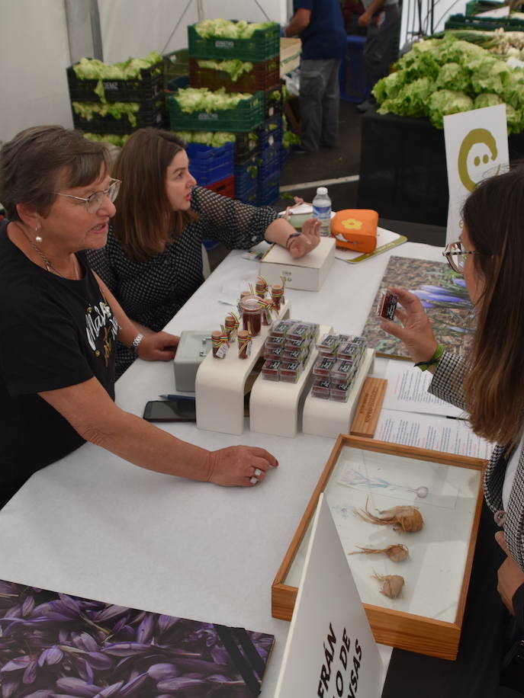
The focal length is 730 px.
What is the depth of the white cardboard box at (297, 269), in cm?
295.5
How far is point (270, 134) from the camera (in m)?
6.008
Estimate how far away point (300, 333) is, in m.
2.172
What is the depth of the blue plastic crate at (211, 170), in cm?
528.1
